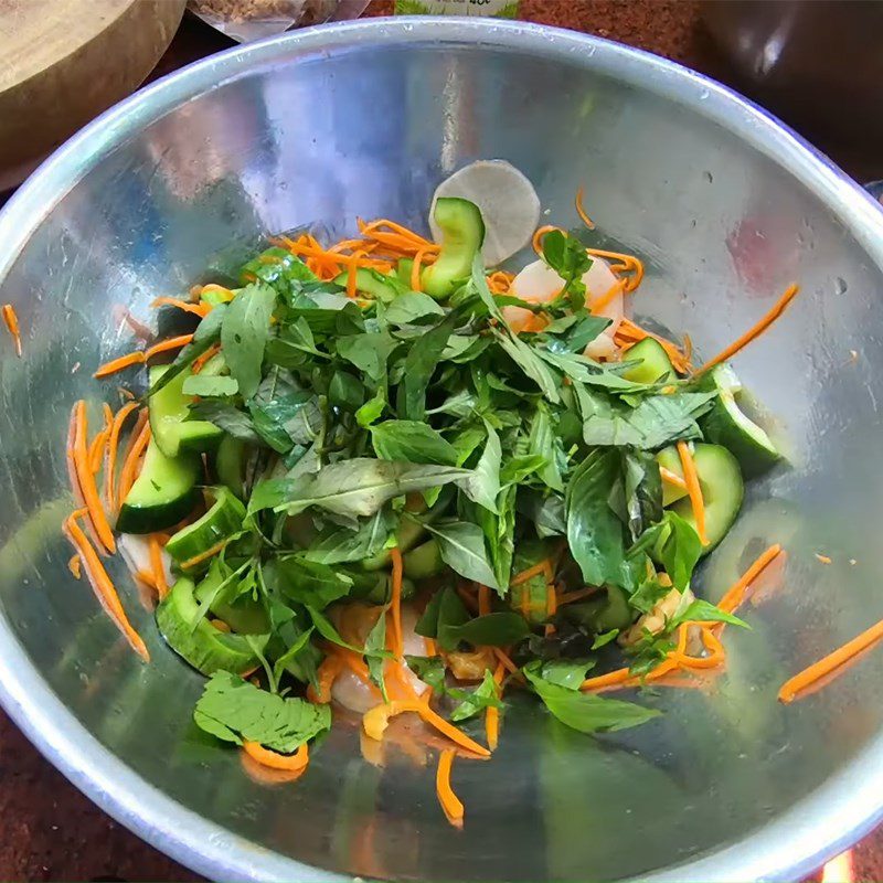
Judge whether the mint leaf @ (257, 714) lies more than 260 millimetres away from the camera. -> yep
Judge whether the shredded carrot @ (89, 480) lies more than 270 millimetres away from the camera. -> yep
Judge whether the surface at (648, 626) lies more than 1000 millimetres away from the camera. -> nope
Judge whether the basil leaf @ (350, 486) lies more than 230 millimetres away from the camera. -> yep
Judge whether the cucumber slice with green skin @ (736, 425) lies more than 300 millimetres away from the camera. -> yep
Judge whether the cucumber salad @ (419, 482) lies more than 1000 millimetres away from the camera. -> nope
